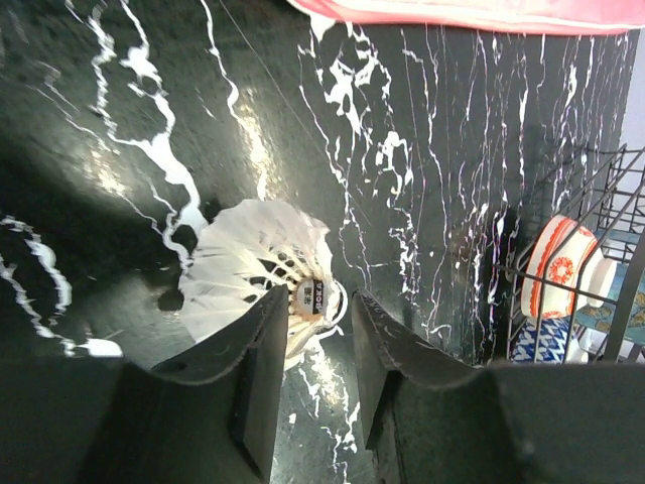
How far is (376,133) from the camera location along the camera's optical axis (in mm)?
224

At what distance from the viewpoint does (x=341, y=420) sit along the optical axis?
0.892 feet

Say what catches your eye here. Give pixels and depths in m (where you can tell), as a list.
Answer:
- orange patterned bowl (564, 264): 0.369 m
- basket (610, 193)
- shuttlecock (253, 264): 0.168 m

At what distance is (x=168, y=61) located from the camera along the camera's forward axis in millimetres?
139

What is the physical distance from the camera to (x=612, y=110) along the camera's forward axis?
1.830ft

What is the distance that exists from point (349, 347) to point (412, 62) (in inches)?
7.10

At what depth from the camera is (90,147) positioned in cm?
12.9

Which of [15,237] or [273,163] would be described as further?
[273,163]

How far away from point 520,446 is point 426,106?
0.811 feet

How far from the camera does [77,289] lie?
5.37 inches

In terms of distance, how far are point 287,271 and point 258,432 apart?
81 mm

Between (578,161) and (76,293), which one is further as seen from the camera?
(578,161)

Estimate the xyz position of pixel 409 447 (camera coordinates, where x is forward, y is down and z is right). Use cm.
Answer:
(6.1, 3.2, 1.3)

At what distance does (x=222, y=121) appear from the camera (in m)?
0.158

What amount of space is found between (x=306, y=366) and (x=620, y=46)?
1.920 feet

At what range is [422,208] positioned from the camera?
0.907 ft

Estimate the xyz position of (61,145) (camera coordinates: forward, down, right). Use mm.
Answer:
(123, -32, -83)

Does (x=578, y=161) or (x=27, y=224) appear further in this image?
(x=578, y=161)
